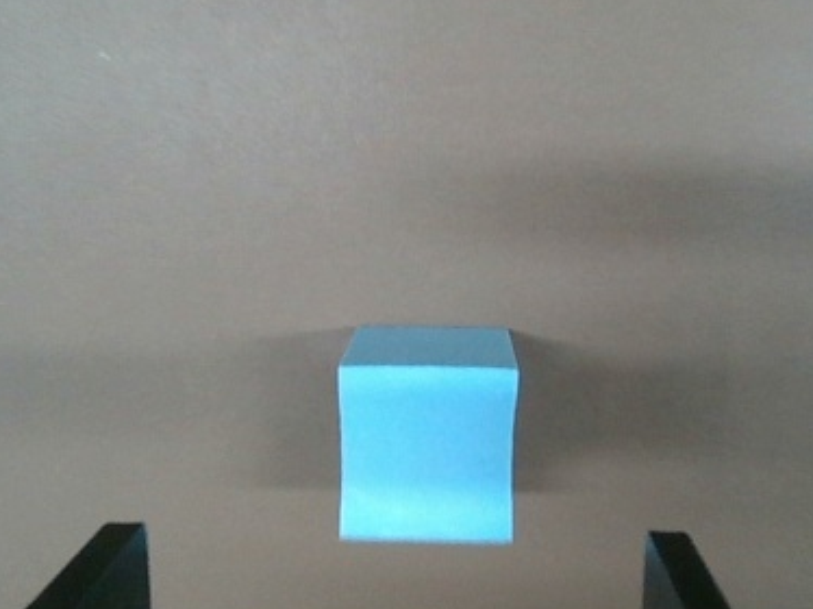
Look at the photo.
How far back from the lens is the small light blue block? It's about 274 millimeters away.
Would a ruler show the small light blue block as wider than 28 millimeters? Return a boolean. true
